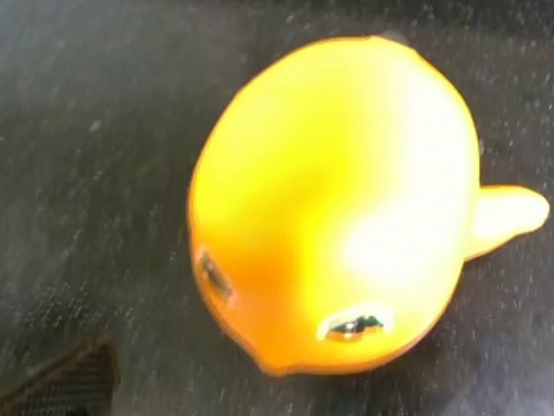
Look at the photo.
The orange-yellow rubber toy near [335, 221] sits 8.6 cm from the camera.
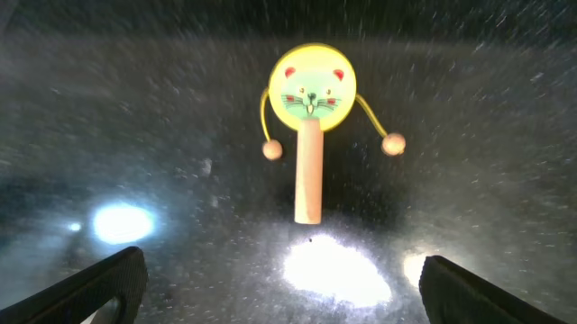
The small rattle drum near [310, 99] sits 16.6 cm from the camera.
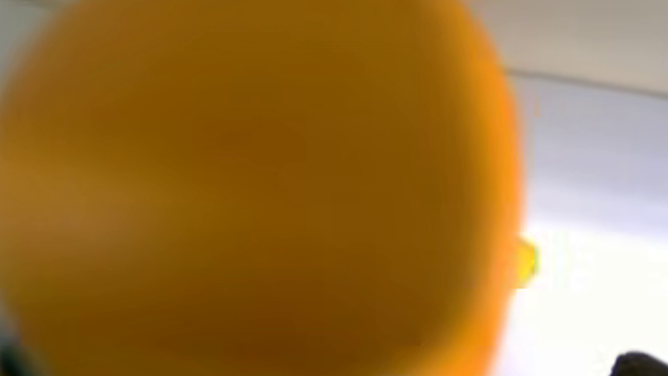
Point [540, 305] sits 17.5 cm from the camera.
